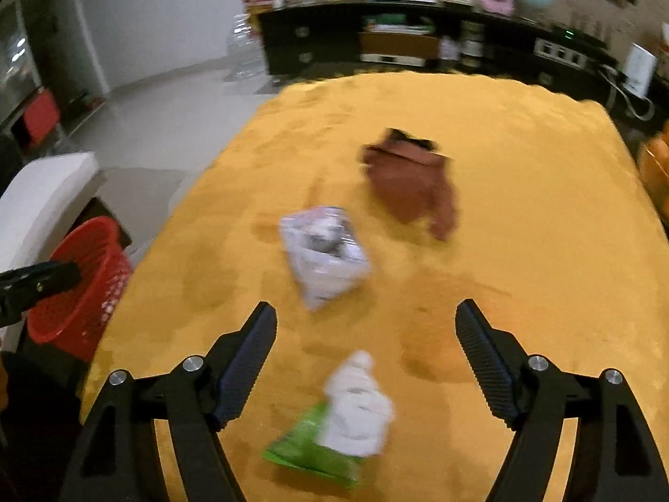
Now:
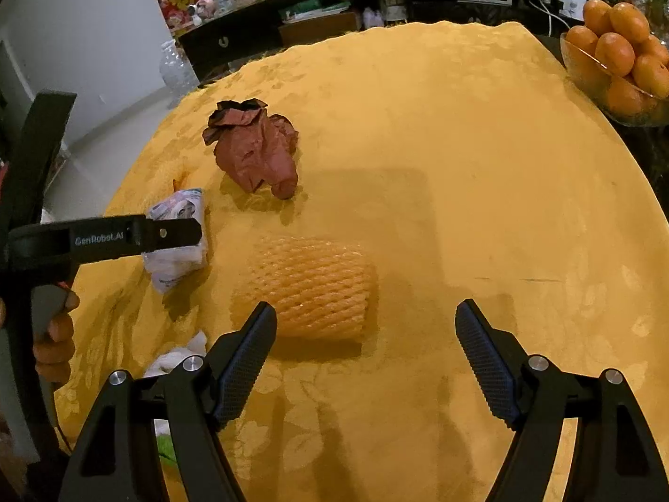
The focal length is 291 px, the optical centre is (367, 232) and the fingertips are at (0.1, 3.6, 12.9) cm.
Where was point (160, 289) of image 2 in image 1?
[310, 302]
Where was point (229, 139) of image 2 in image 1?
[392, 167]
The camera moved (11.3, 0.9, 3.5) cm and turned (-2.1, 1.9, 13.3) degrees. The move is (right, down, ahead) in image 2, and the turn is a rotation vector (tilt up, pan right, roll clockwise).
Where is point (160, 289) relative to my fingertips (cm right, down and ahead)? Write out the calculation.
Match in image 1: (310, 302)
Lens distortion: too large to triangulate
Estimated depth ≈ 16.5 cm
Right of the camera ≈ -14.7 cm
Down from the camera ≈ 4.0 cm
From the fingertips = (right, down, depth) - fingertips = (-14.7, 4.0, 16.5) - (0.1, 3.6, 12.9) = (-14.8, 0.4, 3.6) cm
Between the fingers? no
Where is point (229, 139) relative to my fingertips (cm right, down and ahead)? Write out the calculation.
Match in image 1: (392, 167)
Lens distortion: too large to triangulate
Estimated depth ≈ 20.1 cm
Right of the camera ≈ -10.8 cm
Down from the camera ≈ -7.3 cm
From the fingertips = (right, down, depth) - fingertips = (-10.8, -7.3, 20.1) - (0.1, 3.6, 12.9) = (-10.9, -10.9, 7.2) cm
Between the fingers? no
